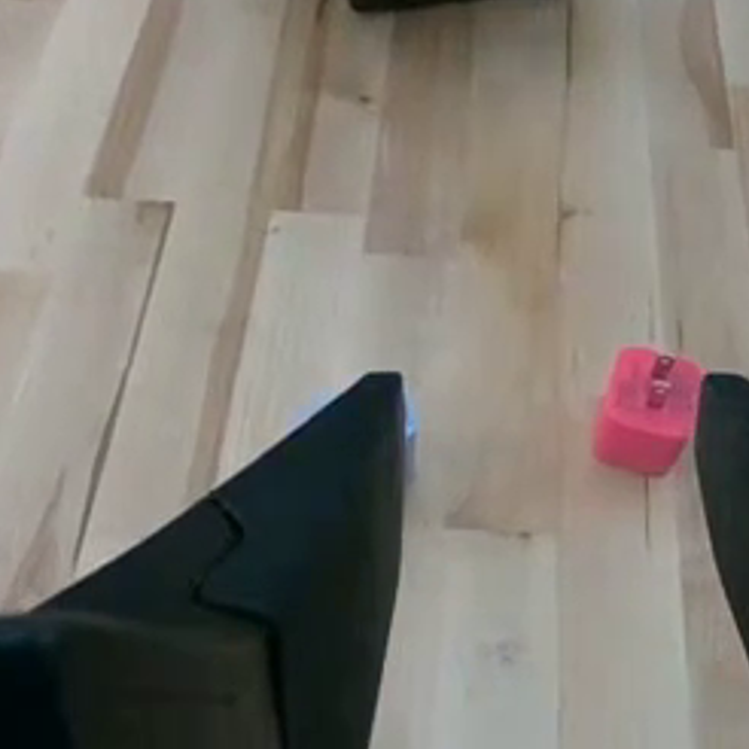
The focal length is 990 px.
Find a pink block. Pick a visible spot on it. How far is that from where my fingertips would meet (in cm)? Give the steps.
Where the fingertips would meet: at (557, 416), depth ≈ 11.0 cm
Pink block: at (647, 412), depth ≈ 37.0 cm
Forward = object depth - fingertip depth = 37.0 - 11.0 = 26.0 cm
Right of the fingertips ≈ 5.8 cm
Down from the fingertips ≈ 4.4 cm
Distance = √(forward² + right² + down²) = √(26.0² + 5.8² + 4.4²) = 27.0 cm
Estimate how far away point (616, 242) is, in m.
0.446
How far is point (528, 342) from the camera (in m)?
0.414
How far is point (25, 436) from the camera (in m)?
0.375
